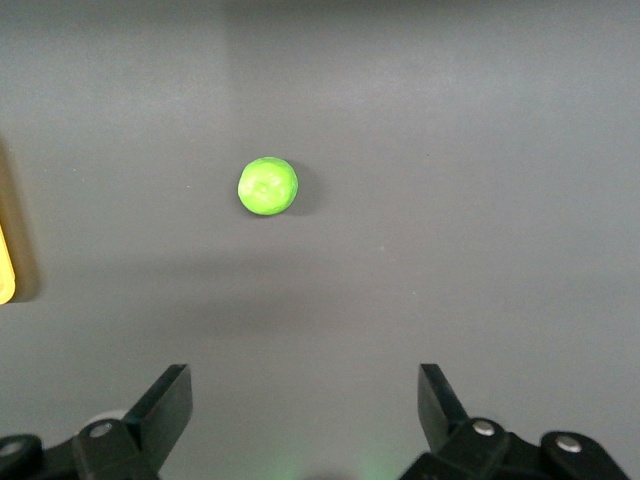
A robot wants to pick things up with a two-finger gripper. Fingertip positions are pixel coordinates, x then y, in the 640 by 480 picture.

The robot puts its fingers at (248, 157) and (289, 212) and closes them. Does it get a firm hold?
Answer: Yes

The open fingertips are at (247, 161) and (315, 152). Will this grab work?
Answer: No

